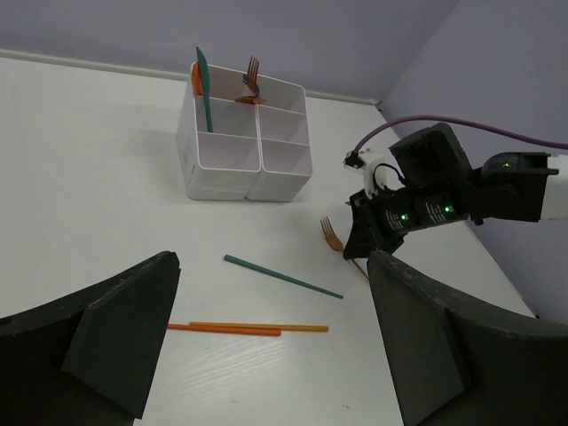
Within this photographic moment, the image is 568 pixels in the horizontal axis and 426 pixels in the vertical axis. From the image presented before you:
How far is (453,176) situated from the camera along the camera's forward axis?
39.6cm

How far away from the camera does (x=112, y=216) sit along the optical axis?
448 millimetres

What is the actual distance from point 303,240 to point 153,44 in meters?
0.460

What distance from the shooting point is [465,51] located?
841 mm

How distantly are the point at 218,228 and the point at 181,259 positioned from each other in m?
0.078

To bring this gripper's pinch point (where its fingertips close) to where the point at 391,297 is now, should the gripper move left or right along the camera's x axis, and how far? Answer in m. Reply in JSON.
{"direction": "right", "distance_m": 0.042}

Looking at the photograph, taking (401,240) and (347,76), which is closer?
(401,240)

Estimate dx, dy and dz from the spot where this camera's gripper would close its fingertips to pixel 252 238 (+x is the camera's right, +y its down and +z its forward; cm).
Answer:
(-4.6, 1.4, 37.7)

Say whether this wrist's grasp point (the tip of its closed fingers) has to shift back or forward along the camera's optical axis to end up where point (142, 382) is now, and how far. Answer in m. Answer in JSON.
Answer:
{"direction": "back", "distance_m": 0.036}

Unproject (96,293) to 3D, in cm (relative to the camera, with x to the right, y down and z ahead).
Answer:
(-5.3, 2.1, 9.5)

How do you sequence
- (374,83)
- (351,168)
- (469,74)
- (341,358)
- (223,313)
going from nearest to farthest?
(223,313) → (341,358) → (351,168) → (469,74) → (374,83)

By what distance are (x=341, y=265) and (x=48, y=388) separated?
519mm

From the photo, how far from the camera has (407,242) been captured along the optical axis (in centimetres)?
68.3

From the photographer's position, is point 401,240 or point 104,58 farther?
point 104,58

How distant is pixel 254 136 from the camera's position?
21.07 inches

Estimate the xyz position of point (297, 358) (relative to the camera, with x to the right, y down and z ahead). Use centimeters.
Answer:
(1.4, 17.9, 43.9)

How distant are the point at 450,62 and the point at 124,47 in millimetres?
759

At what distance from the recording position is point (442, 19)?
0.874m

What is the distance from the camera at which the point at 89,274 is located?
1.288ft

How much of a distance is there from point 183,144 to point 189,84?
89 mm

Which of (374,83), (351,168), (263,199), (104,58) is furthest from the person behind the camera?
(374,83)

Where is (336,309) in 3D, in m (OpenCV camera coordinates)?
(0.074, 0.135, 0.512)

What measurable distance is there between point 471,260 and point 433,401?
748 mm

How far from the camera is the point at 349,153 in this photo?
0.504m

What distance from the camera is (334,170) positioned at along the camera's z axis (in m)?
0.721

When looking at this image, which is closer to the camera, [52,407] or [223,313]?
[52,407]

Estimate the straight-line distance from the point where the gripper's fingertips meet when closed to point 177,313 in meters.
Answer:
0.304
